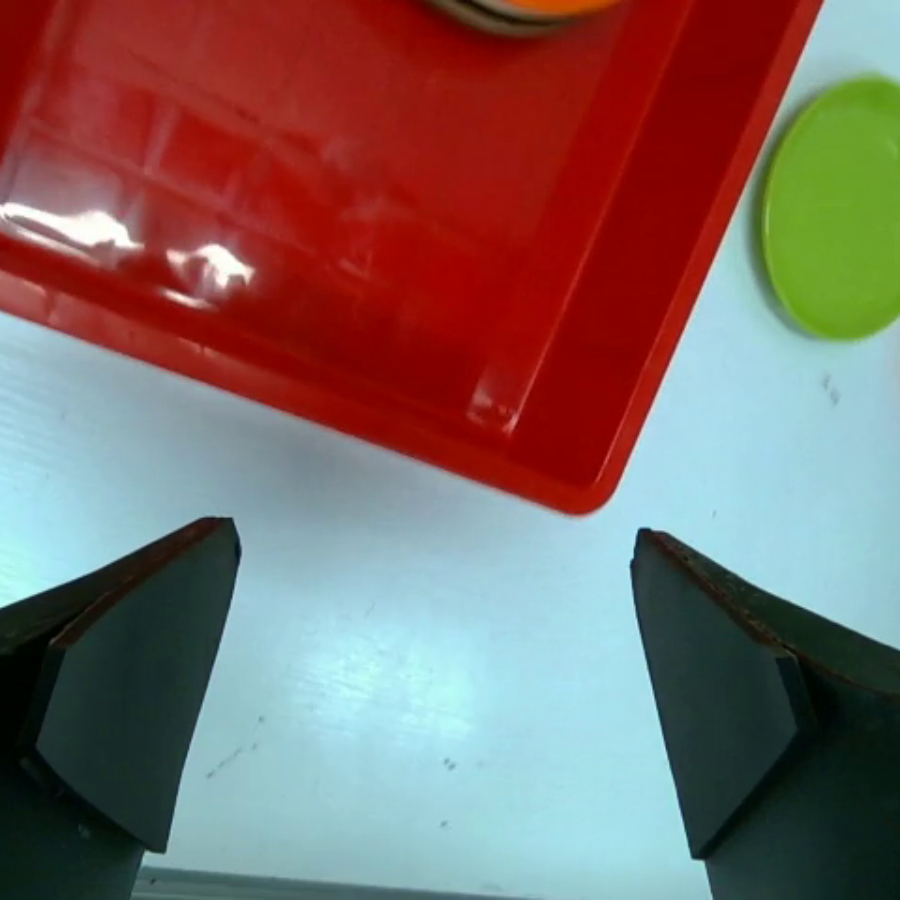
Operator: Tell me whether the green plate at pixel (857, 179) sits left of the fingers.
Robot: No
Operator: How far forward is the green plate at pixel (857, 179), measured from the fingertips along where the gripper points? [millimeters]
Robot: Around 329 millimeters
